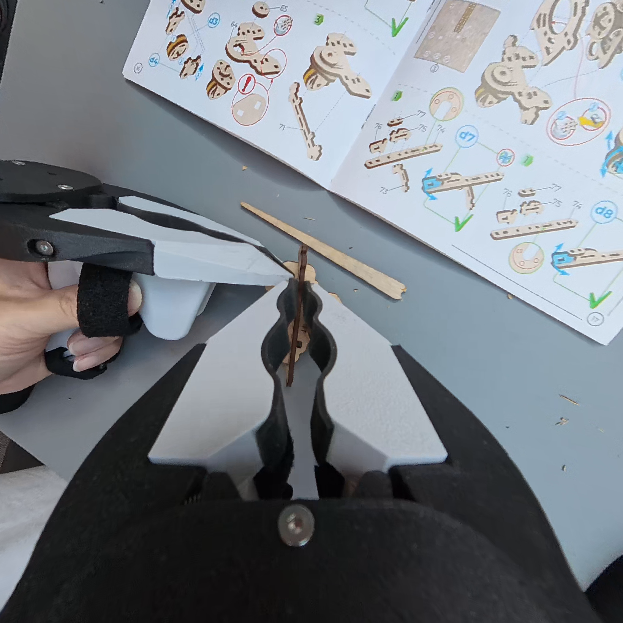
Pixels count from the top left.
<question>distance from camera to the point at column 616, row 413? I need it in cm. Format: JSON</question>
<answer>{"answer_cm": 15}</answer>
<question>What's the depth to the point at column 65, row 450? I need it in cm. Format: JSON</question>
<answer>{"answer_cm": 22}</answer>
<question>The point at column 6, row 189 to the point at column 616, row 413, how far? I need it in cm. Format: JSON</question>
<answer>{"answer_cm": 28}</answer>
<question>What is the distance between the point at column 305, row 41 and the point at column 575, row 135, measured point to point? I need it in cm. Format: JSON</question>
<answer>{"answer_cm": 13}</answer>
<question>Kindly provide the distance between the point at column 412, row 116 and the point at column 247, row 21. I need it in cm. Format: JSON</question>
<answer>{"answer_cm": 10}</answer>
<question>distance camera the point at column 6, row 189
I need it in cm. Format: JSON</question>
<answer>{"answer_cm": 12}</answer>
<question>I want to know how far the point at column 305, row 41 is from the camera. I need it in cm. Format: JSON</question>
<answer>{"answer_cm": 15}</answer>
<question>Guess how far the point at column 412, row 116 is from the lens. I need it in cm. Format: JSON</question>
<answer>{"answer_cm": 15}</answer>
